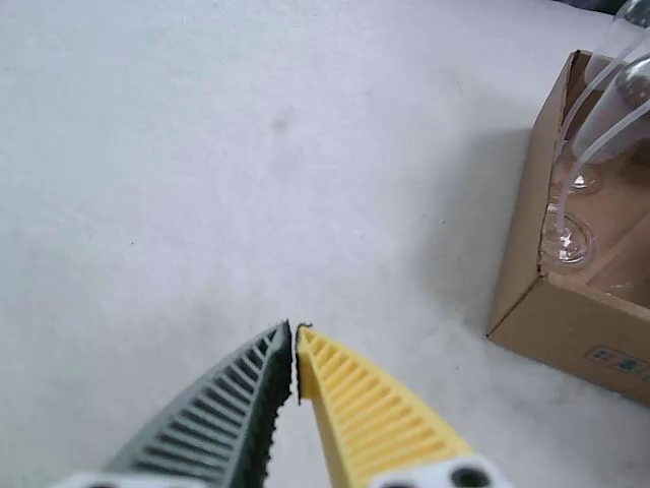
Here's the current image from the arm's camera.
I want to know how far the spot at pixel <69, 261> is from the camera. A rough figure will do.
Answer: Approximately 0.20 m
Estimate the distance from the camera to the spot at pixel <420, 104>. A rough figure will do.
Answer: Approximately 0.29 m
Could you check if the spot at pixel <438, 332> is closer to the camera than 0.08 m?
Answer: No
